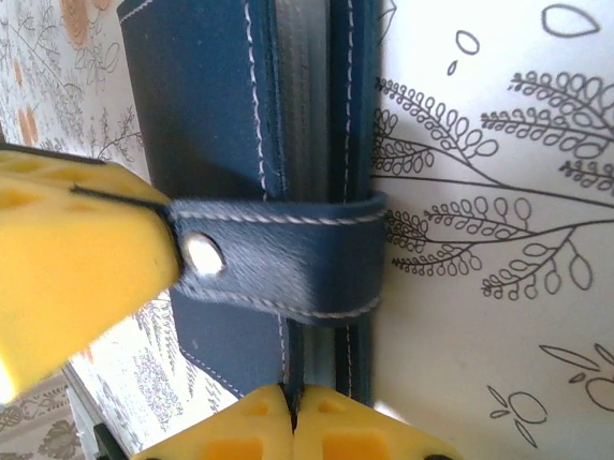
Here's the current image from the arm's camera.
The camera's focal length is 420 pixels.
the round silvery snap stud @ [202, 253] target offset from fingertips: left 0.7 inches, up 1.5 inches and forward 0.1 inches
